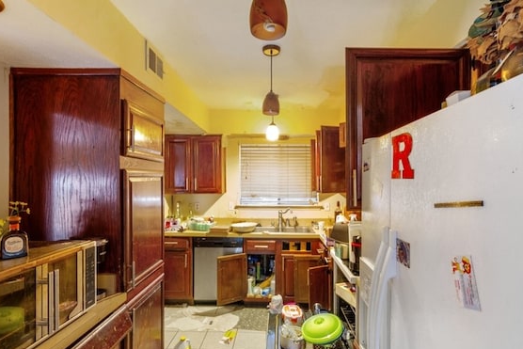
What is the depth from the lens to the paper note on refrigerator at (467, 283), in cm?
64.1
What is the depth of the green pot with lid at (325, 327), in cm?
198.3
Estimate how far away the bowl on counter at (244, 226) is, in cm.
387.9
